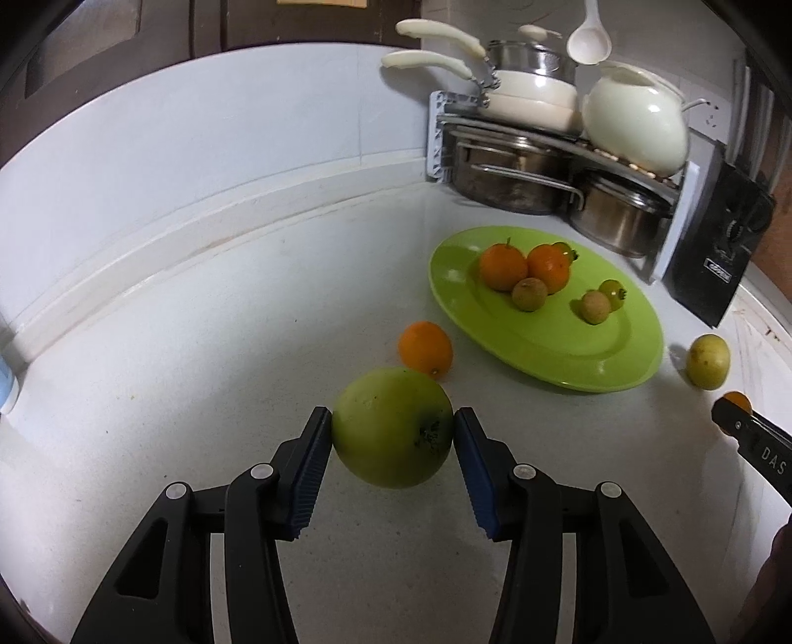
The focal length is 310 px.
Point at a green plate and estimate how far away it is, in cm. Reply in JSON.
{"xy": [569, 347], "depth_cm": 19.8}
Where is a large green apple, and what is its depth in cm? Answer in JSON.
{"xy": [391, 426], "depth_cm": 9.8}
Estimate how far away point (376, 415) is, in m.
0.099
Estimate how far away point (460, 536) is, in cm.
11.8
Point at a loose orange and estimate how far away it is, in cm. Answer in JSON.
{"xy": [426, 348], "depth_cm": 17.0}
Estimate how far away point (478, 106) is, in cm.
35.6
